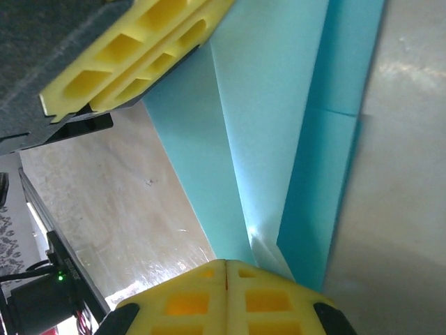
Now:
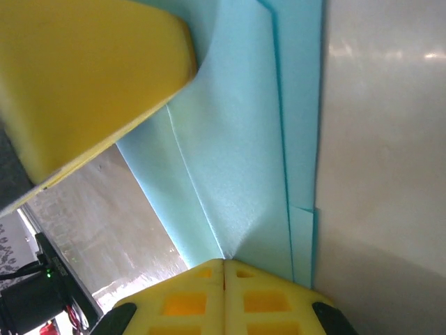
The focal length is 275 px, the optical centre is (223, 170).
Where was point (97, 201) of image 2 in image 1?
[137, 215]
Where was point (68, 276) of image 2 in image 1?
[81, 280]
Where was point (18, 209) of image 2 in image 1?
[28, 202]
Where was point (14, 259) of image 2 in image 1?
[19, 253]
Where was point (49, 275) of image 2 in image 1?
[60, 277]
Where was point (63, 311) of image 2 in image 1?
[72, 316]
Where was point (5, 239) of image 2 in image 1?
[12, 232]
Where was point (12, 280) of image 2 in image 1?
[21, 281]
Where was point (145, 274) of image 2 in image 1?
hidden
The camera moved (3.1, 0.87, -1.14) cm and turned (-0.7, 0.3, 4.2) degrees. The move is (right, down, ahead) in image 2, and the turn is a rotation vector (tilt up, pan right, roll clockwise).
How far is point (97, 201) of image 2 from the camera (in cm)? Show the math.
Match in image 1: (137, 215)
Lens distortion: small
Without the rotation = (137, 215) rotated by (0.7, -0.3, -4.2) degrees = (139, 218)
Parallax in x = 139 − 97 = 42 px
Pixels from centre = 139 − 223 = -84 px
Depth = (focal length × move right − pixels from centre × move ahead) ÷ parallax = (275 × 3.1 − (-84) × (-1.14)) ÷ 42 = (852.5 − 95.76) ÷ 42 = 756.74 ÷ 42 = 18.0 cm
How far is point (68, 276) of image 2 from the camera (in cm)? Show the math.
Match in image 1: (81, 280)
Lens distortion: small
Without the rotation = (81, 280) rotated by (0.7, -0.3, -4.2) degrees = (88, 287)
Parallax in x = 88 − 68 = 20 px
Pixels from centre = 88 − 223 = -135 px
Depth = (focal length × move right − pixels from centre × move ahead) ÷ parallax = (275 × 3.1 − (-135) × (-1.14)) ÷ 20 = (852.5 − 153.9) ÷ 20 = 698.6 ÷ 20 = 34.9 cm
